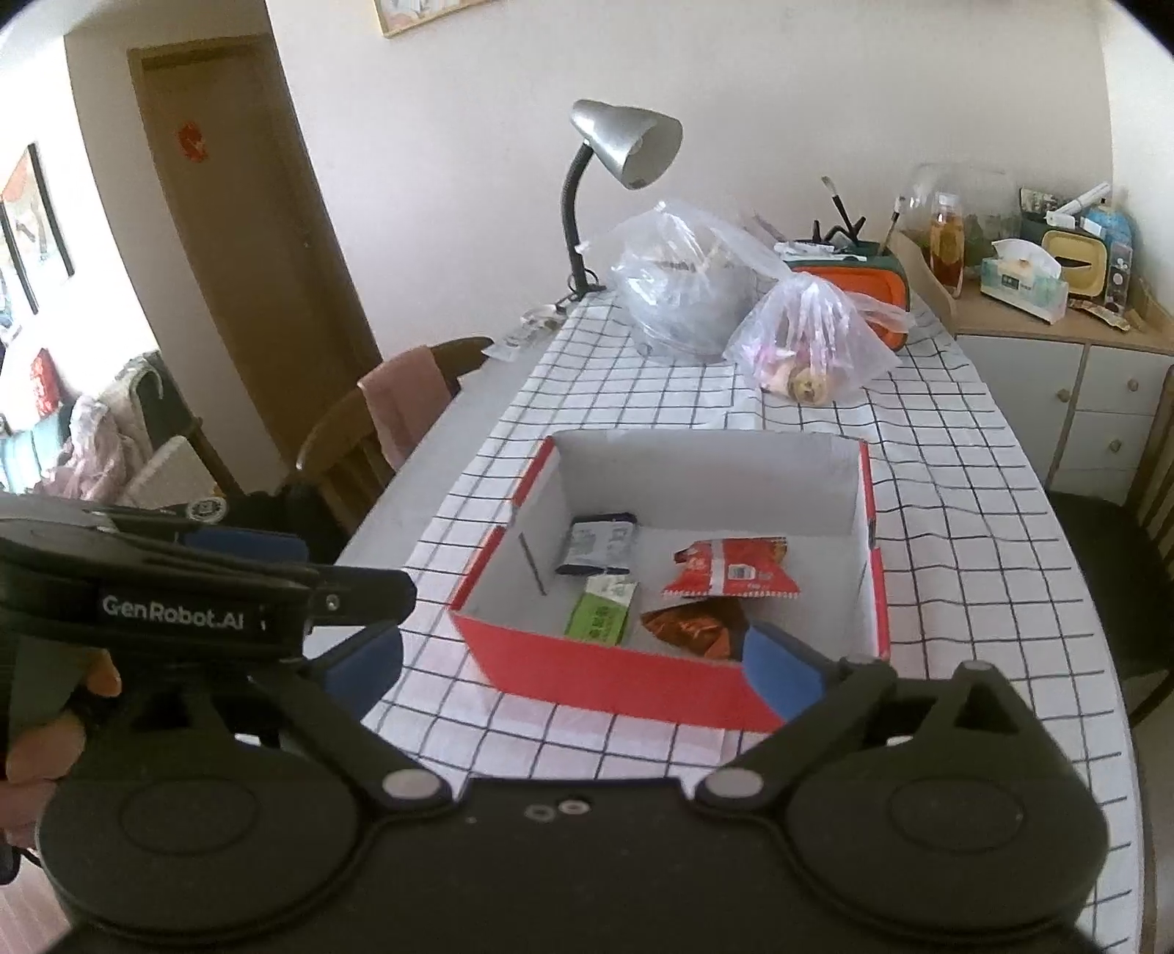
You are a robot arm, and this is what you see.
Operator: In the wrist camera's frame, what's the left/right, up/down and forward/back translation from the brown foil packet near (694,624) to the red cardboard box near (608,672)?
Robot: left 6.1 centimeters / down 2.0 centimeters / back 3.8 centimeters
Operator: Does the grey snack packet near (599,543) come in wider than 3 centimeters? Write 1 for yes and 0 for no.
Robot: 1
Operator: what's the camera-frame offset from the red packet near (734,569) to the brown foil packet near (694,624) (left/right, up/down, forward/back)?
Robot: left 3.5 centimeters / down 3.4 centimeters / back 2.7 centimeters
Operator: Which way, closer to the camera or farther from it, must the red cardboard box near (608,672) be carried to arrive at the grey snack packet near (599,543)?
Robot: farther
